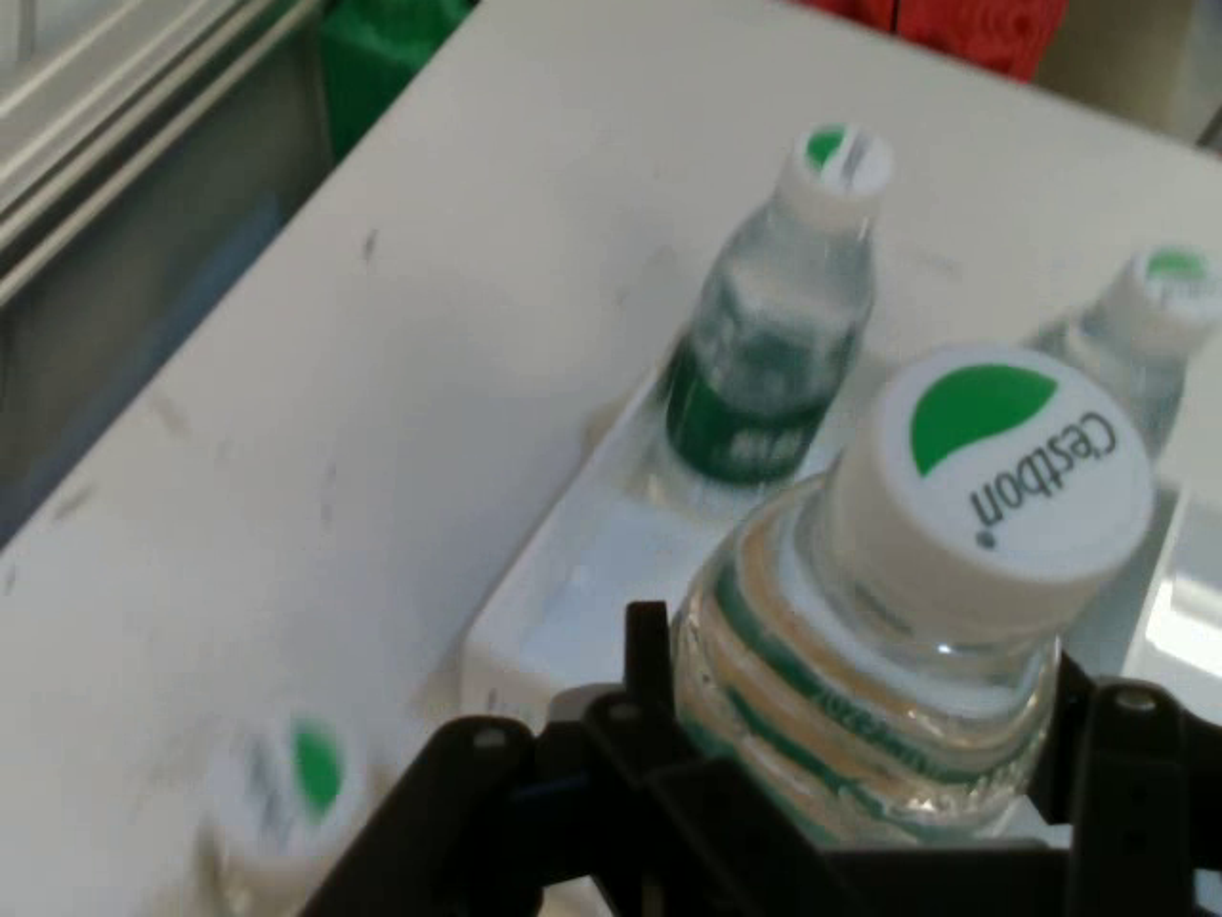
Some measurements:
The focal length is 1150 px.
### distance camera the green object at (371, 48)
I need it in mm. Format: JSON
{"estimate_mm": 805}

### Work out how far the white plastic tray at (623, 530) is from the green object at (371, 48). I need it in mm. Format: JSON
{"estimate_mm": 481}

